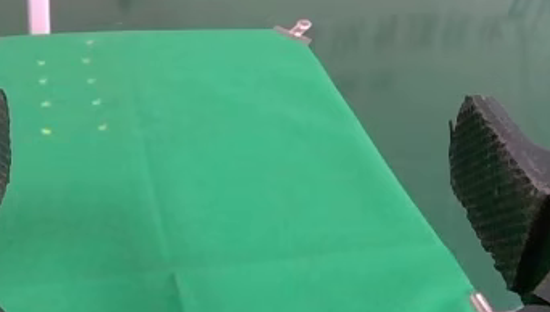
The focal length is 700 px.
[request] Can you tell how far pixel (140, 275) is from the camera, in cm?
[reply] Pixel (140, 275) sits about 82.8 centimetres away.
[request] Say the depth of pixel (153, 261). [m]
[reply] It's about 0.847 metres away.
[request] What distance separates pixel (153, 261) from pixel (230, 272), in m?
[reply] Somewhere around 0.093 metres.
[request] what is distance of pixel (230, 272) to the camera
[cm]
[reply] It's about 85.7 centimetres away.
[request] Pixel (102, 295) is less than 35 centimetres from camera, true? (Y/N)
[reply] N.
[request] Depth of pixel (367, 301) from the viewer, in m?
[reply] Maybe 0.838 metres.
